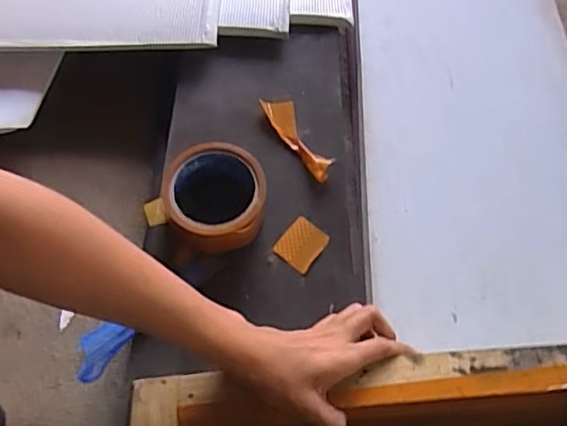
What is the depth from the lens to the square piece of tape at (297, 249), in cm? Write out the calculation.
Opposite edges: (315, 225), (286, 264)
Physical size across the line of sight ≈ 4.6 cm
Size in pixels = √((315 − 286)² + (264 − 225)²) = 49 px
Focal length ≈ 550 px
Depth = focal length × physical size ÷ size in pixels = 550 × 4.6 ÷ 49 = 51.6 cm
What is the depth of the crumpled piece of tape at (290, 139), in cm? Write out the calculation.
Opposite edges: (262, 99), (321, 183)
Physical size across the line of sight ≈ 10.9 cm
Size in pixels = √((321 − 262)² + (183 − 99)²) = 103 px
Depth = focal length × physical size ÷ size in pixels = 550 × 10.9 ÷ 103 = 58.2 cm
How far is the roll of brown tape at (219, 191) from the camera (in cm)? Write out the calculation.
Opposite edges: (213, 142), (213, 254)
Physical size across the line of sight ≈ 10.7 cm
Size in pixels = 254 − 142 = 112 px
Depth = focal length × physical size ÷ size in pixels = 550 × 10.7 ÷ 112 = 52.5 cm
